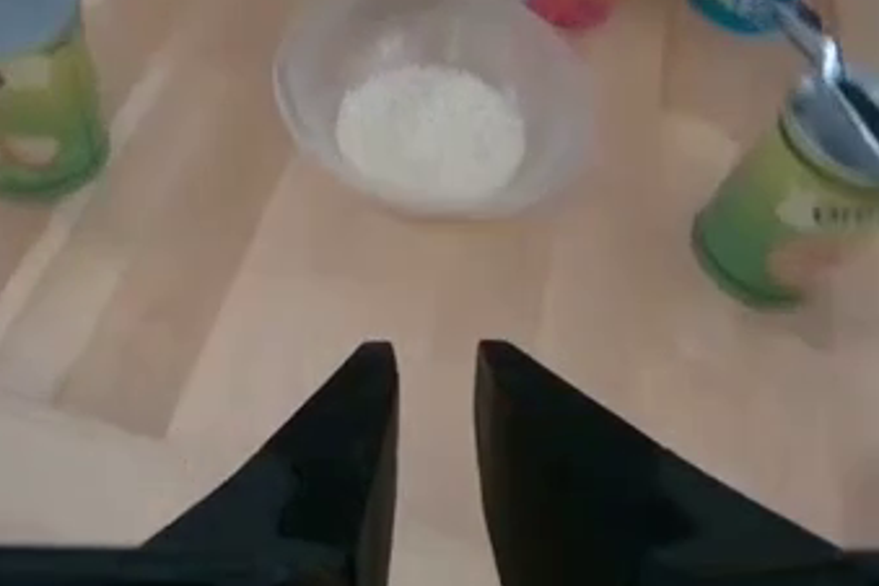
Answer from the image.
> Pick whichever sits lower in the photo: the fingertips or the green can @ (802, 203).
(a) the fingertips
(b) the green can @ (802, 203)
a
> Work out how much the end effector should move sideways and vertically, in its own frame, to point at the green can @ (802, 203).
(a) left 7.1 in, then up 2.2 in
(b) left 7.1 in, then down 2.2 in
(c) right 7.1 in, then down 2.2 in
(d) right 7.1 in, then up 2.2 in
c
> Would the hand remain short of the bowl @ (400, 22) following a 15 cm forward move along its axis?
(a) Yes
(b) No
a
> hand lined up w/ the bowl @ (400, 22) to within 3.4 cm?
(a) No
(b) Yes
b
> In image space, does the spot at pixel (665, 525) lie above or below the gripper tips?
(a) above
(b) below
b
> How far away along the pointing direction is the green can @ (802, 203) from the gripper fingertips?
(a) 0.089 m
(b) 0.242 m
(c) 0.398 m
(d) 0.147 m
b
